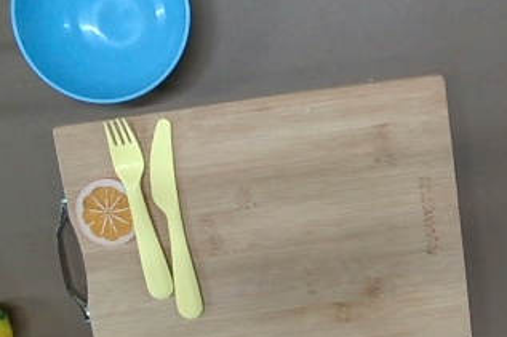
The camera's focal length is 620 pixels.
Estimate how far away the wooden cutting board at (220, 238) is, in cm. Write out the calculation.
Physical size ≈ 32.2 cm
Opposite edges: (83, 257), (457, 208)
Apparent size = √((457 − 83)² + (257 − 208)²) = 377 px
Depth = focal length × physical size / apparent size = 620 × 32.2 / 377 = 53.0 cm
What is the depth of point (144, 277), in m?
0.531
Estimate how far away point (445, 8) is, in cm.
51.8
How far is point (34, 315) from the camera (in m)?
0.550
